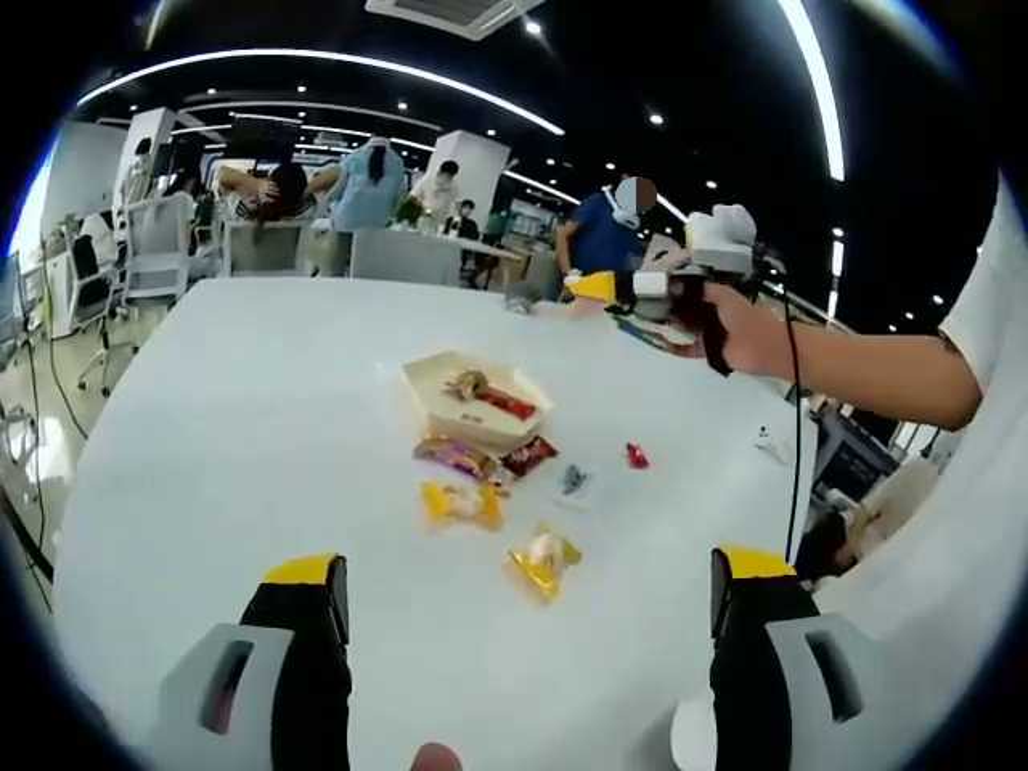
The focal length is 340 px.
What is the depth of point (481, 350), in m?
0.676
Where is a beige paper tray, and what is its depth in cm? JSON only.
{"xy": [501, 432], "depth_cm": 38.6}
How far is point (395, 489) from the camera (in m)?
0.301
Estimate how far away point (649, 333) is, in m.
1.492
